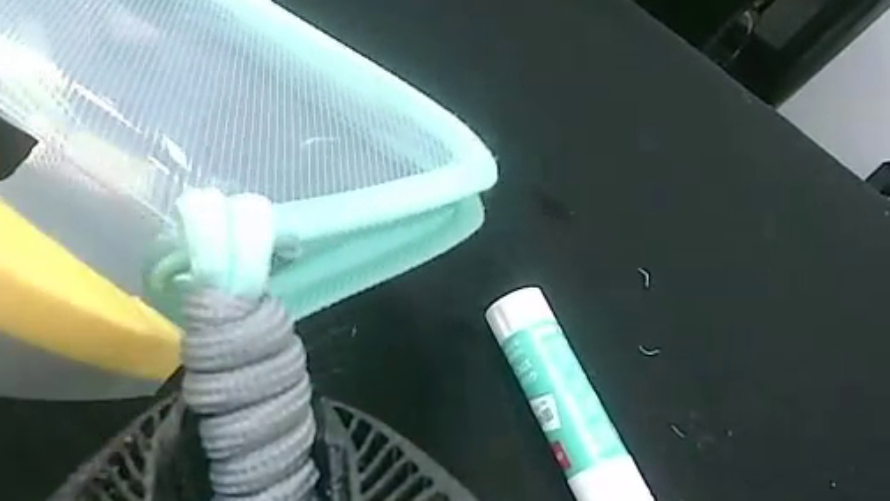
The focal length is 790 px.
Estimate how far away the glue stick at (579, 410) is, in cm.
22.2
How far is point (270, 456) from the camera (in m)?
0.101
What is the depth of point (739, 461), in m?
0.266
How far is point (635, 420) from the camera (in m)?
0.261
